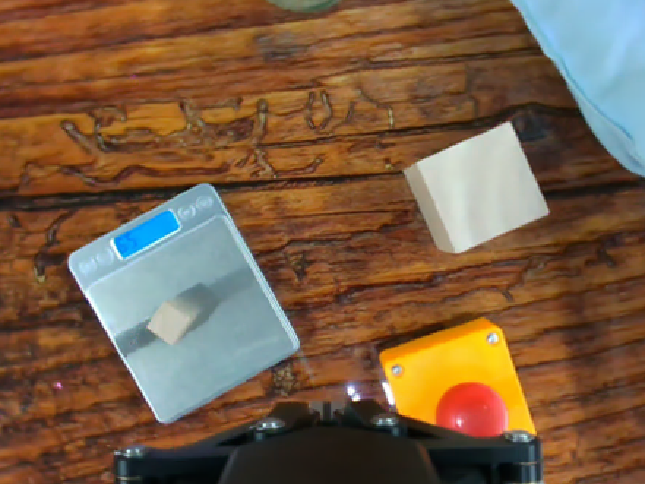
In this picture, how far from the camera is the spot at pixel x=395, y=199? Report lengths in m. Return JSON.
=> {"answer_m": 0.420}
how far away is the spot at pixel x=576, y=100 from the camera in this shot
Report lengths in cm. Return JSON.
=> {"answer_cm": 38.6}
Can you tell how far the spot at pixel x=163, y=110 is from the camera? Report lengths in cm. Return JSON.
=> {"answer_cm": 41.6}
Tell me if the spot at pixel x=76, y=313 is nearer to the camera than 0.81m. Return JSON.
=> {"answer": true}
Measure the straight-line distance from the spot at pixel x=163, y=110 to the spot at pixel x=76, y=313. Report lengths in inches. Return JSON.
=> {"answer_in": 5.5}
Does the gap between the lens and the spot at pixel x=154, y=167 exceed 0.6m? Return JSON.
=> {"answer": false}
